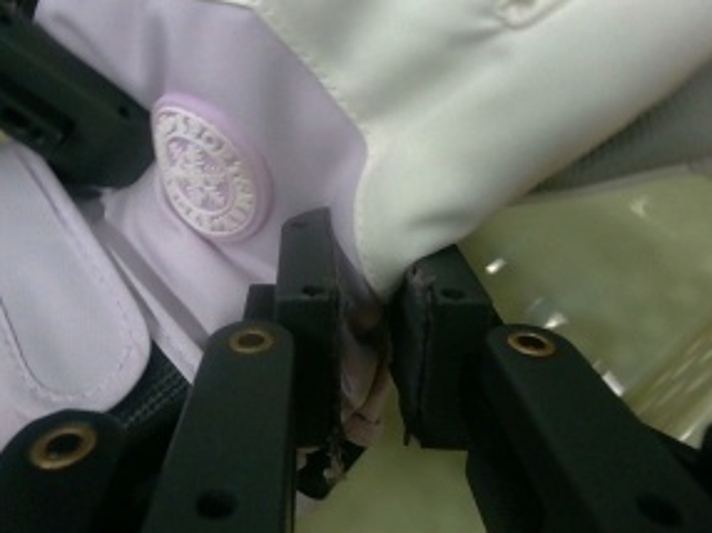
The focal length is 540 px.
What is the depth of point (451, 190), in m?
0.083
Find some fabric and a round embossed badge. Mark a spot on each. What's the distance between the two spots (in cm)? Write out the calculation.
Fabric: pixel (377, 75), depth ≈ 8.2 cm
Round embossed badge: pixel (215, 185), depth ≈ 9.4 cm
Offset in the image plane ≈ 3.1 cm
Depth offset = 9.4 - 8.2 = 1.2 cm
Total distance = sqrt(offset in the image plane^2 + depth offset^2) = sqrt(3.1^2 + 1.2^2) = 3.3 cm
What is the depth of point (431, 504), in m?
0.162
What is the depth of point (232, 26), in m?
0.084
